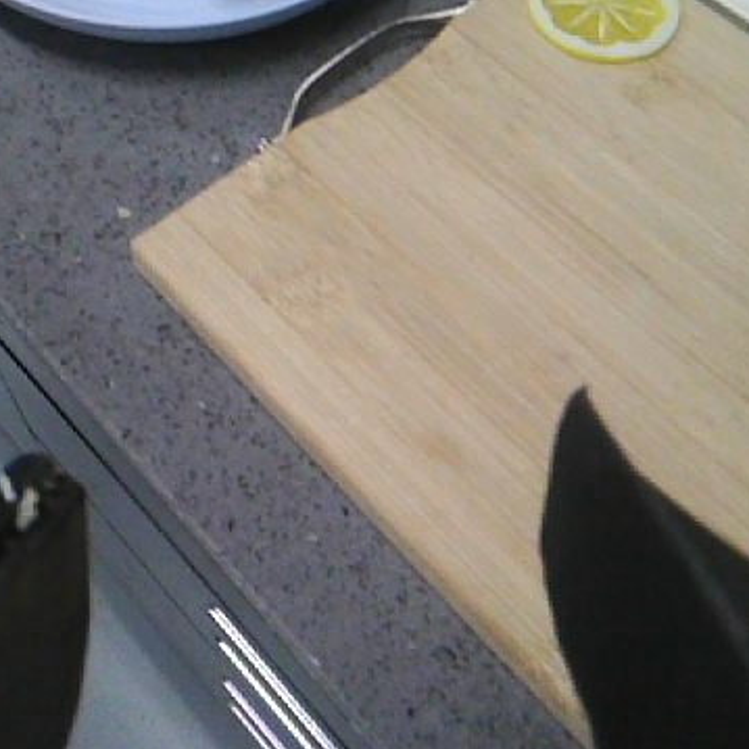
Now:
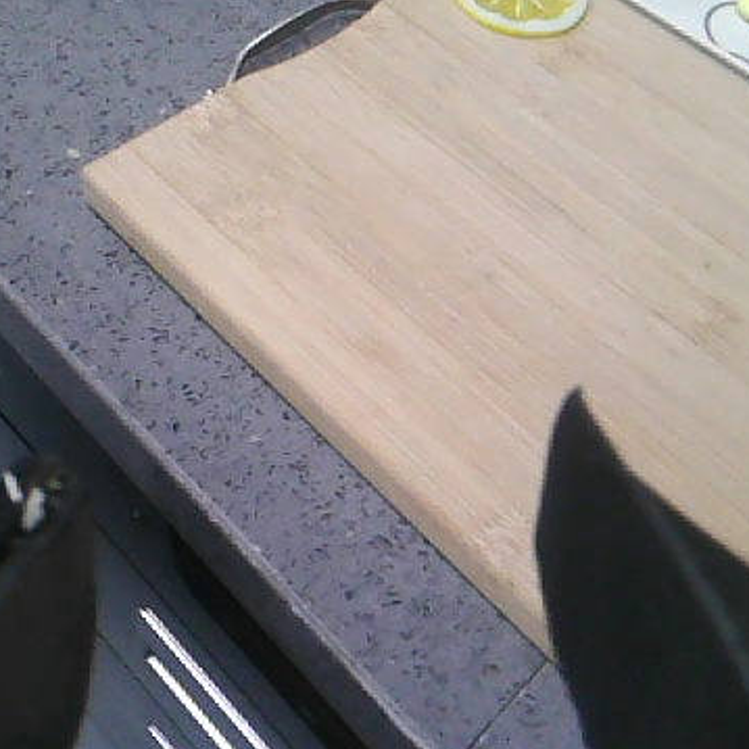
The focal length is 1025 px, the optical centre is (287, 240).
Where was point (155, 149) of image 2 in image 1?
[207, 215]
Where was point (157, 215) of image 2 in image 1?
[210, 292]
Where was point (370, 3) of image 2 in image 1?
[438, 24]
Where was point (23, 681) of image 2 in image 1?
on the gripper
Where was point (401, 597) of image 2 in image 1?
[465, 715]
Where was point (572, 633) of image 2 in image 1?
on the gripper
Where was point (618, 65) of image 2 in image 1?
[710, 92]
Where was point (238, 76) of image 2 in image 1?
[294, 124]
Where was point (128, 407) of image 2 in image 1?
[182, 503]
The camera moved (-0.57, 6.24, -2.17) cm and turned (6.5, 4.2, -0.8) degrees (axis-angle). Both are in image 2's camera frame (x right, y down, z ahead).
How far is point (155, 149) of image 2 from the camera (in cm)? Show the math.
Match in image 1: (207, 215)
Lens distortion: small
With the camera's turn undone = (207, 215) rotated by (-6.5, -4.2, 0.8) degrees = (130, 330)
Disparity in y = 330 - 149 = 181 px
Pixels from centre = 330 - 240 = 90 px
Depth = (focal length * move down - pixels from centre * move ahead) / disparity = (1025 * 6.24 - 90 * (-2.17)) / 181 = (6396 - (-195.3)) / 181 = 6591.3 / 181 = 36.4 cm
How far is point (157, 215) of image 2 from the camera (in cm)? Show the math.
Match in image 1: (210, 292)
Lens distortion: small
With the camera's turn undone = (210, 292) rotated by (-6.5, -4.2, 0.8) degrees = (131, 409)
Disparity in y = 409 - 215 = 194 px
Pixels from centre = 409 - 240 = 169 px
Depth = (focal length * move down - pixels from centre * move ahead) / disparity = (1025 * 6.24 - 169 * (-2.17)) / 194 = (6396 - (-366.73)) / 194 = 6762.73 / 194 = 34.9 cm
